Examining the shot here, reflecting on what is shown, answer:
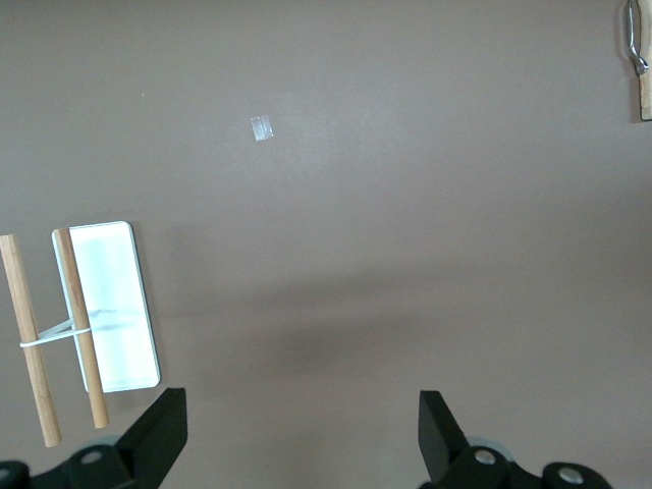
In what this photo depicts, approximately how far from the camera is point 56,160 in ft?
1.730

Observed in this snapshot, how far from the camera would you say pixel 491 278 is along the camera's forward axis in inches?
21.88

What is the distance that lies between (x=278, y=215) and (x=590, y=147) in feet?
1.429

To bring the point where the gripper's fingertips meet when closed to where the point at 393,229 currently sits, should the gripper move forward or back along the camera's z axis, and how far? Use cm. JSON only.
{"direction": "forward", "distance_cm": 38.1}

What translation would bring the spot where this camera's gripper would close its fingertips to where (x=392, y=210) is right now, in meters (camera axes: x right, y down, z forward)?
(0.097, -0.115, 0.377)

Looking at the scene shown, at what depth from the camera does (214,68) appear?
0.515 metres

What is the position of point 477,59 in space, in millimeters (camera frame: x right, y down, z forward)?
(195, -250, 517)

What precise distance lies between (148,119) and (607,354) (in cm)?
72.7

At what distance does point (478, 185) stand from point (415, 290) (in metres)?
0.168

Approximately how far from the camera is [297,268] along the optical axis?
1.806 ft

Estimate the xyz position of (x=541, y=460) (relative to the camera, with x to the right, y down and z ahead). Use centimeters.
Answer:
(32.1, 32.1, 59.2)

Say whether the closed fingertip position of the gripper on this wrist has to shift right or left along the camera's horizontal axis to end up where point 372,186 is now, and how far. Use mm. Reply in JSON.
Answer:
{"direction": "right", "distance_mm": 69}

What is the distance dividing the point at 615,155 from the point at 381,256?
349 mm

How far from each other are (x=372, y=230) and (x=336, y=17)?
0.282 meters

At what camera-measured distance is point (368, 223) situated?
1.783 feet

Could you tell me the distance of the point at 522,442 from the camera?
0.589 metres

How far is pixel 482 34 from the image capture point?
1.684ft

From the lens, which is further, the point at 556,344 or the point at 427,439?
the point at 556,344

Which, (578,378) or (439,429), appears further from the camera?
(578,378)

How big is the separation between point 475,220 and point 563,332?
21.3cm

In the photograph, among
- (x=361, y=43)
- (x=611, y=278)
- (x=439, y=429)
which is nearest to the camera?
(x=439, y=429)

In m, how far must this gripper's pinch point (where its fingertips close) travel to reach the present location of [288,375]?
0.427

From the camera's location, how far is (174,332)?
1.838 feet

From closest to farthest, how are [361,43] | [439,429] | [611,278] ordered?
[439,429], [361,43], [611,278]

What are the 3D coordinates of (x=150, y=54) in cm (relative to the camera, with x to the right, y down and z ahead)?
(-23.4, -25.4, 51.2)

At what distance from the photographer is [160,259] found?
546 mm

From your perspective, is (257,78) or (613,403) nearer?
(257,78)
